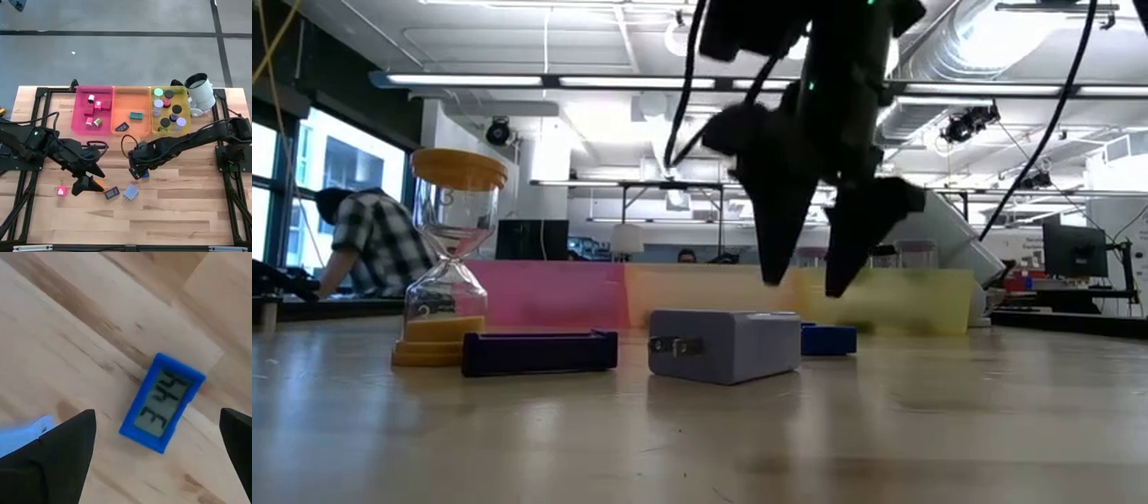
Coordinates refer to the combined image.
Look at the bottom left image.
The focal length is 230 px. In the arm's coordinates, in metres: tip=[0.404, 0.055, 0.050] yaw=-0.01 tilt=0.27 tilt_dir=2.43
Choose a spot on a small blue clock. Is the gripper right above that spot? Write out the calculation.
Small blue clock: at (162, 404)
Going straight down, the gripper lands at: (170, 393)
Error right in the image ~ -0.005 m
Error up in the image ~ -0.008 m
Image right, in the arm's axes = (cos(yaw), sin(yaw)) = (cos(-0.01), sin(-0.01)) = (1.000, -0.010)
Image up, in the arm's axes = (-sin(yaw), cos(yaw)) = (0.010, 1.000)
Move = error right * image right + error up * image up = -0.005 * (1.000, -0.010) + (-0.008) * (0.010, 1.000) = (-0.005, -0.008) m
Goal = tip + move = (0.404, 0.055) + (-0.005, -0.008) = (0.399, 0.047) m
Distance to move = sqrt((-0.005)**2 + (-0.008)**2) = 0.009 m
Lined up (within 0.02 m)? 0.009 < 0.02, so yes
